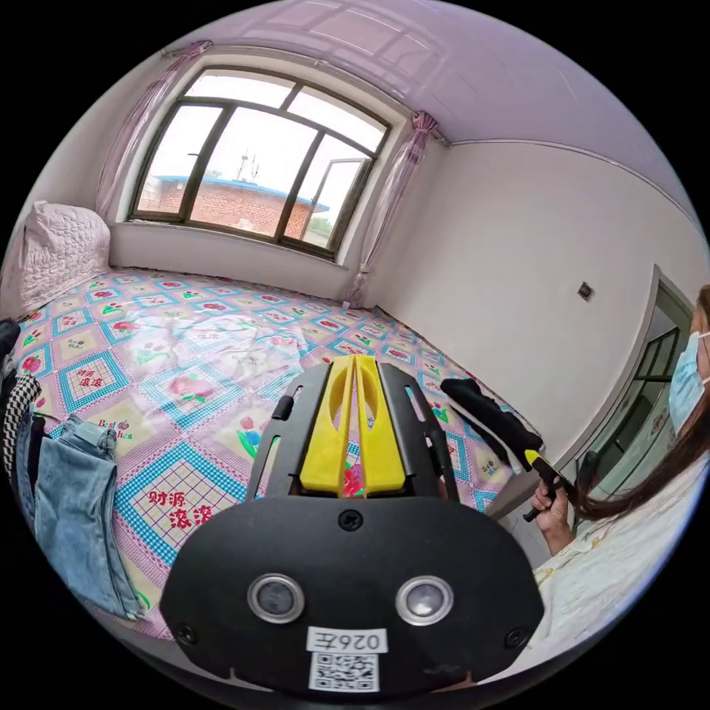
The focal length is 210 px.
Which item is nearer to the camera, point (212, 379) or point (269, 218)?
point (212, 379)

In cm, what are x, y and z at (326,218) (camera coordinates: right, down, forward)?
(-31.4, -141.9, 178.3)

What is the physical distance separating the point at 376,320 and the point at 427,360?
26.80 inches

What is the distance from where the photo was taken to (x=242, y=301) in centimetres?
118.9

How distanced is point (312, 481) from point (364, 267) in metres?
2.043

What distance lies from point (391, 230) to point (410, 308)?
0.793 metres

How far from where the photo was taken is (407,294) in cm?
194.8

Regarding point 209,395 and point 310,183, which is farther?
point 310,183

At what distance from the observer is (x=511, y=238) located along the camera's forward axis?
1.139 metres

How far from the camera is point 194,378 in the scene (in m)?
0.521

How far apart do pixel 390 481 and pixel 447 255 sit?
1958 millimetres

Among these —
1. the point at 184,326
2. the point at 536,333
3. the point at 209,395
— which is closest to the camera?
the point at 209,395

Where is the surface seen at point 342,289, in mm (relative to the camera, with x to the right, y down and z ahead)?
(-159, -710, 2002)

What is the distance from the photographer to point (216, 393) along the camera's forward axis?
51.7cm

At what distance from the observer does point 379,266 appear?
195.9 cm

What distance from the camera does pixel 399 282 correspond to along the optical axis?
2.040 meters

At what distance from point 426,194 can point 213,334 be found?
2.296 m

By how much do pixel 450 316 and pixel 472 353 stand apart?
14.03 inches

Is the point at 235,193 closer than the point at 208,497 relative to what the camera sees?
No

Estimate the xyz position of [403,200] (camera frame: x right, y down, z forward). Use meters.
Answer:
(0.438, -1.539, 1.627)

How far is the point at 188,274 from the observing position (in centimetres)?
129.2

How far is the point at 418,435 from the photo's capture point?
0.076 m

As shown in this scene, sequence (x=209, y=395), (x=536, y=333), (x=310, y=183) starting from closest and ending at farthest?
(x=209, y=395)
(x=536, y=333)
(x=310, y=183)
